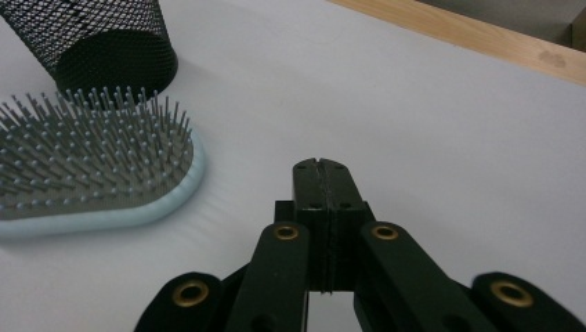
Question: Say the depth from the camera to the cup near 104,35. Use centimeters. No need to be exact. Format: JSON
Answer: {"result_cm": 16}

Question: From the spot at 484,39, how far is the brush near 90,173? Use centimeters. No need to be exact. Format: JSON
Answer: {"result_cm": 37}

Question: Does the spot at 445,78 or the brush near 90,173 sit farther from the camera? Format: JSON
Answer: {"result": "spot at 445,78"}

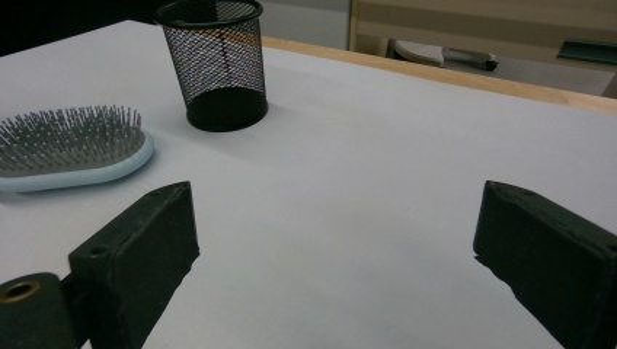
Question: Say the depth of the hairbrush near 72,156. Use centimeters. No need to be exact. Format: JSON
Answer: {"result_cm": 24}

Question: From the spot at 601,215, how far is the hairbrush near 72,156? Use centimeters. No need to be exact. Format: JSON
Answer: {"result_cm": 38}

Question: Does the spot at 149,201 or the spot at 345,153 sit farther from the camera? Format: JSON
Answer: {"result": "spot at 345,153"}

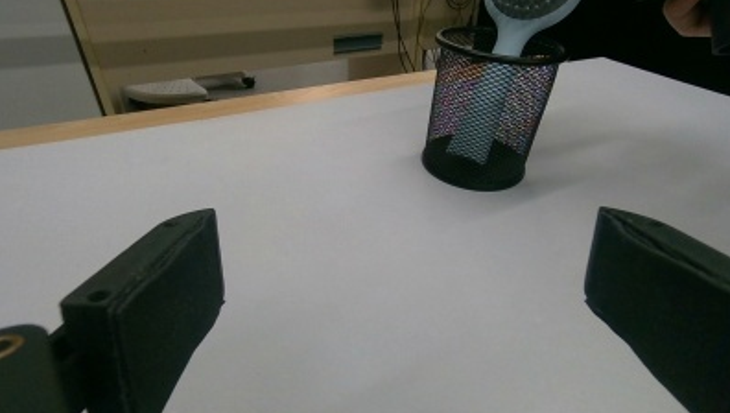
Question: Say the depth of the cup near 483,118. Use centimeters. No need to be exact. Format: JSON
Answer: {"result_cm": 27}

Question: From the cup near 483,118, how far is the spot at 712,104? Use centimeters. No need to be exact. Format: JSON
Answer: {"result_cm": 39}

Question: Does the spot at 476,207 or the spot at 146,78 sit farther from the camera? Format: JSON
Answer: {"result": "spot at 146,78"}

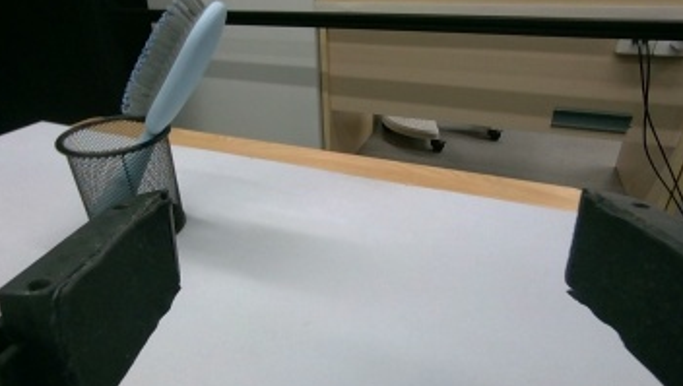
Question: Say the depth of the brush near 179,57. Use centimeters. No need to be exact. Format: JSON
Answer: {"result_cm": 30}

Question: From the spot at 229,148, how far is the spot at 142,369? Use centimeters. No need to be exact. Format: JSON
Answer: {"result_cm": 39}

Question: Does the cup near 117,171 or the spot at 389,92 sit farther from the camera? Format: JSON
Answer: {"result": "spot at 389,92"}

